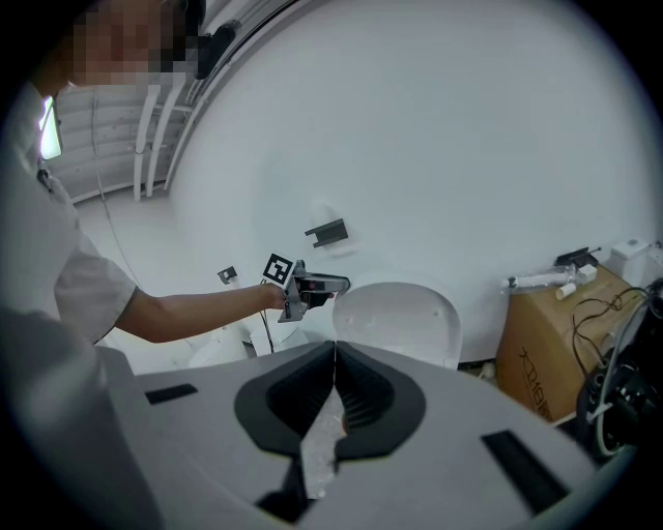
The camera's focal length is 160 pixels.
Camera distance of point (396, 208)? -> Roughly 605 millimeters
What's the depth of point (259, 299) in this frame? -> Roughly 333 millimeters
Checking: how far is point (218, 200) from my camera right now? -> Roughly 1025 millimeters
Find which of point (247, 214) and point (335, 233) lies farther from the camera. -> Point (247, 214)
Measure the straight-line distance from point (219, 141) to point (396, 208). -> Roughly 1317 millimeters
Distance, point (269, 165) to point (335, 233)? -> Roughly 546 millimeters
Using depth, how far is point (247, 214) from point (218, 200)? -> Roughly 389 millimeters
